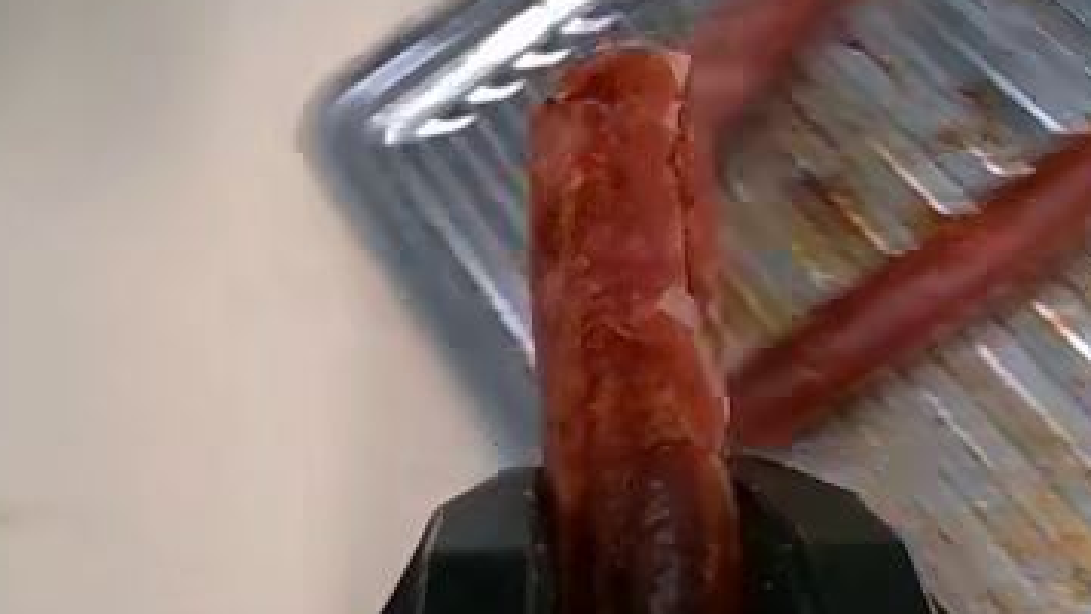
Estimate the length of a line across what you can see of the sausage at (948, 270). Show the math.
Physical span: about 1.5 cm
Endpoints: (929, 240), (978, 314)
Apparent span = sqrt((978 - 929)^2 + (314 - 240)^2) = 89 px
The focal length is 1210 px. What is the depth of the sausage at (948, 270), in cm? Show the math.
Depth = focal length * physical span / apparent span = 1210 * 1.5 / 89 = 20.4 cm
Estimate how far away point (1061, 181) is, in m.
0.198
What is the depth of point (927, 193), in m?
0.218
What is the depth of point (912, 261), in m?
0.201
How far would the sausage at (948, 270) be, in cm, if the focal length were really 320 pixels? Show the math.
Depth = focal length * physical span / apparent span = 320 * 1.5 / 89 = 5.4 cm
